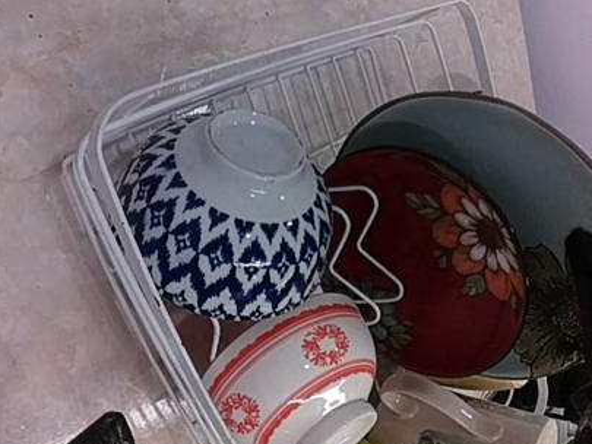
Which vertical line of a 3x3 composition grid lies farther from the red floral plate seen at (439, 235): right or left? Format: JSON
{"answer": "left"}

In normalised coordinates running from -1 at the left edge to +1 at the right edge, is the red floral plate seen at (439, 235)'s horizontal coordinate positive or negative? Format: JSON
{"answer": "positive"}

